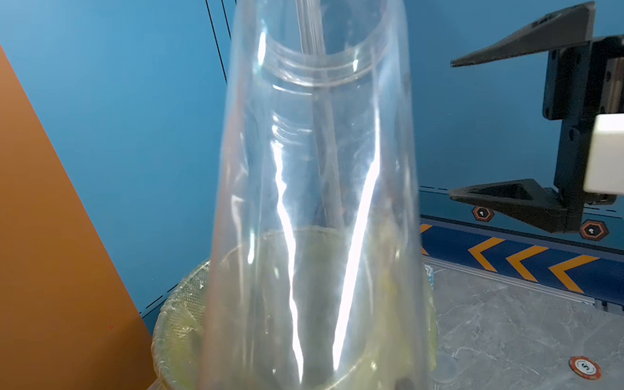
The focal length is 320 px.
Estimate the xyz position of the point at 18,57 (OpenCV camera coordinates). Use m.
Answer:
(-0.361, -0.157, 0.404)

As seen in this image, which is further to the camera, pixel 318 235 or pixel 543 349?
pixel 543 349

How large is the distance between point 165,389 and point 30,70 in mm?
405

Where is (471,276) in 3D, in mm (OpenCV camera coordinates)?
(366, 177, 729)

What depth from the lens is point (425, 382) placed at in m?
0.072

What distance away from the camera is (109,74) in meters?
0.489

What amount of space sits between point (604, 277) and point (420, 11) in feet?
2.095

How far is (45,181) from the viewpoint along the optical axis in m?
0.438

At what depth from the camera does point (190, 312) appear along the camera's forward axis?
0.394m

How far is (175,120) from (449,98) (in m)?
0.552

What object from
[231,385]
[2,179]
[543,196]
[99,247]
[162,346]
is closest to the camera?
[231,385]

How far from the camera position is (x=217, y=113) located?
0.648m

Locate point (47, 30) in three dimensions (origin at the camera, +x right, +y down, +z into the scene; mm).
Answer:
(-339, -197, 425)

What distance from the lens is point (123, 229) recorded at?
1.727 feet

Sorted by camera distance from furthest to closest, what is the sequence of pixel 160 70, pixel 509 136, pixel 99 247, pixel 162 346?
pixel 509 136 > pixel 160 70 > pixel 99 247 > pixel 162 346

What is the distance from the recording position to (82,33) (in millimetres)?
456

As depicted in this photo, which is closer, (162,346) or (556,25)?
(556,25)

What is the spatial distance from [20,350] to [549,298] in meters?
0.908

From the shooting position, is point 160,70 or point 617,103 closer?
point 617,103

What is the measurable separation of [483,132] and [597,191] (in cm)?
53.6

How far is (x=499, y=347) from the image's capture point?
22.34 inches

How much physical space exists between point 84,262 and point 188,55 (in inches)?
14.34

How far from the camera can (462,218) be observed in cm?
79.3
